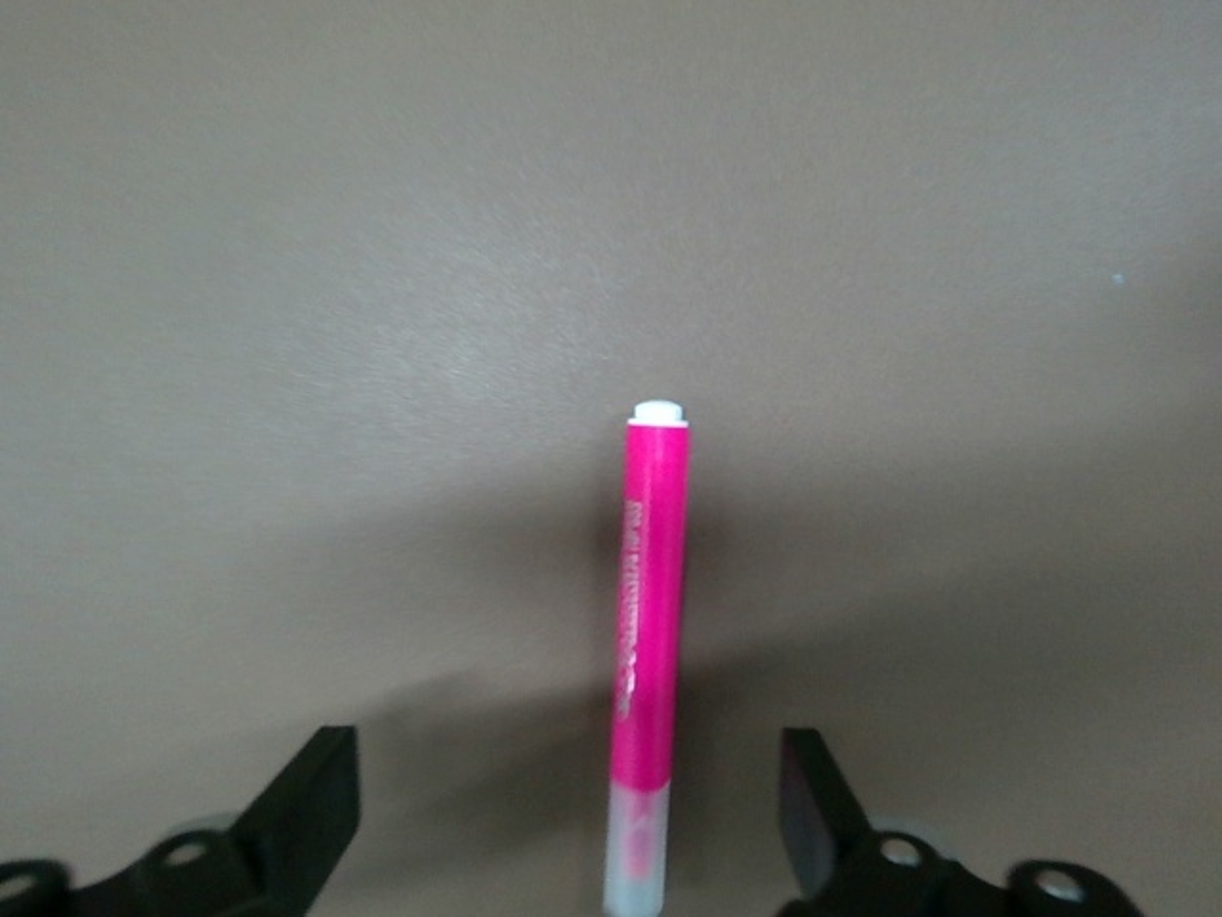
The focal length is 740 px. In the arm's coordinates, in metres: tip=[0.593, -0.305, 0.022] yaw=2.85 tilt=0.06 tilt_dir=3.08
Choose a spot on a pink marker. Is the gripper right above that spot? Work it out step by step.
Pink marker: at (650, 612)
Going straight down, the gripper lands at: (570, 700)
Offset right in the image ≈ 0.019 m
Offset up in the image ≈ 0.026 m
Image right, in the arm's axes = (cos(yaw), sin(yaw)) = (cos(2.85), sin(2.85)) = (-0.958, 0.287)
Image up, in the arm's axes = (-sin(yaw), cos(yaw)) = (-0.287, -0.958)
Move = offset right × image right + offset up × image up = 0.019 × (-0.958, 0.287) + 0.026 × (-0.287, -0.958) = (-0.026, -0.019) m
Goal = tip + move = (0.593, -0.305) + (-0.026, -0.019) = (0.567, -0.324) m
Length of the move = √((-0.026)² + (-0.019)²) = 0.032 m
Lined up (within 0.02 m)? 0.032 ≥ 0.02, so no
